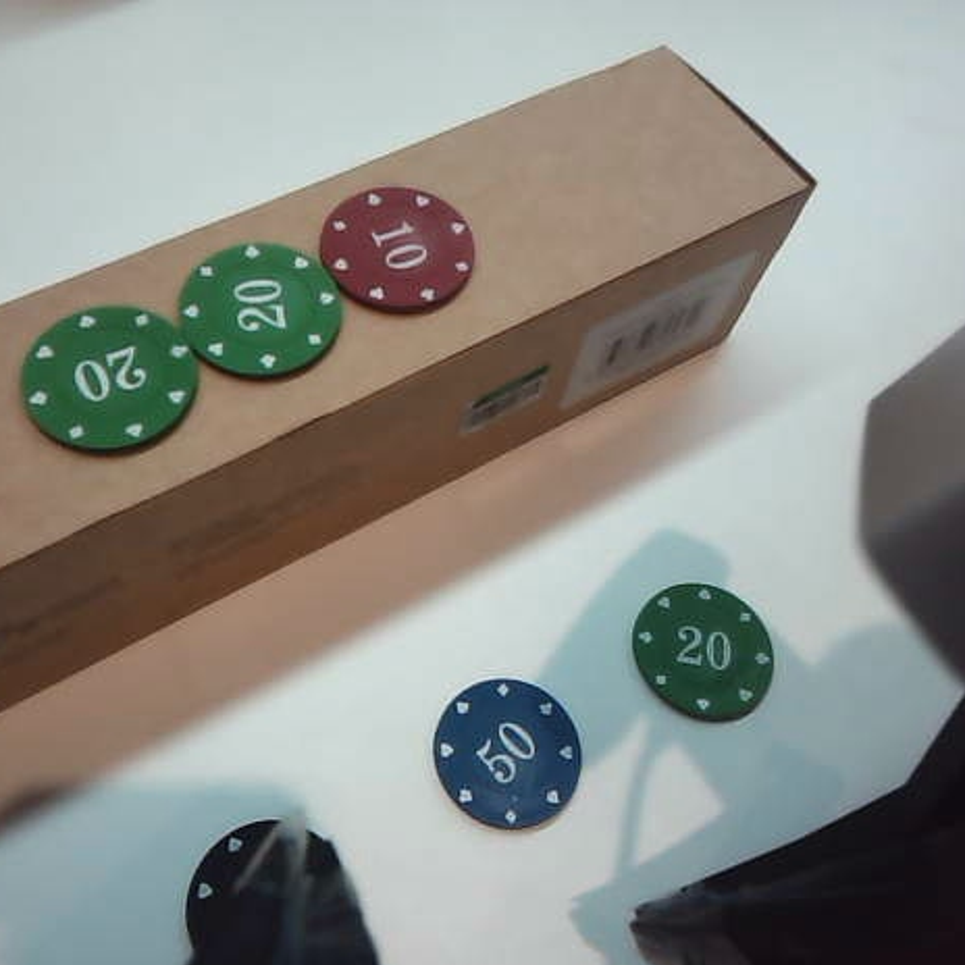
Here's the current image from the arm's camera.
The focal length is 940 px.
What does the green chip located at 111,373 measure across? 0.04 m.
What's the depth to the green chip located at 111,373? 0.21 m.
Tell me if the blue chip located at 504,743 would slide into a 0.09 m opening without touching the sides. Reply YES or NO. YES.
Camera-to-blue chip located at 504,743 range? 0.25 m.
